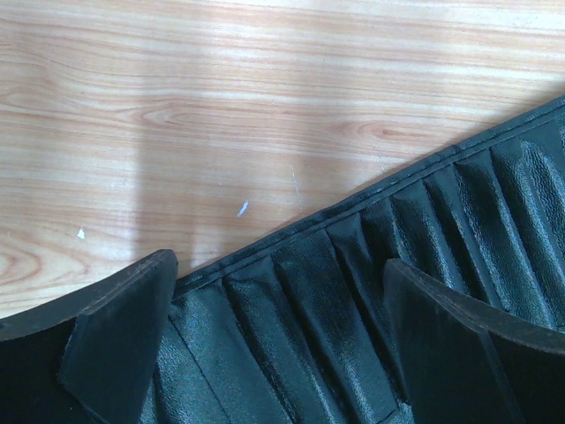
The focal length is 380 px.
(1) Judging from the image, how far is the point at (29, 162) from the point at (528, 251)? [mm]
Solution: 199
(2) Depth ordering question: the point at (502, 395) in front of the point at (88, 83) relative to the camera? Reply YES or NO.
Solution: YES
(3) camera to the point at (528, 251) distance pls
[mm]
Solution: 152
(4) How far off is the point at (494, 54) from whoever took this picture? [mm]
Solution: 150
